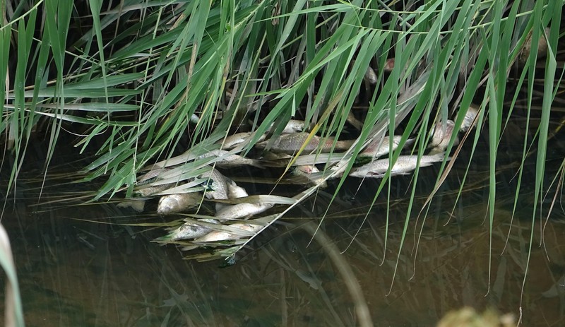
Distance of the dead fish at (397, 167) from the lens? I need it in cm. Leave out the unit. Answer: 218
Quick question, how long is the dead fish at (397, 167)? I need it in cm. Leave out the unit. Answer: 24
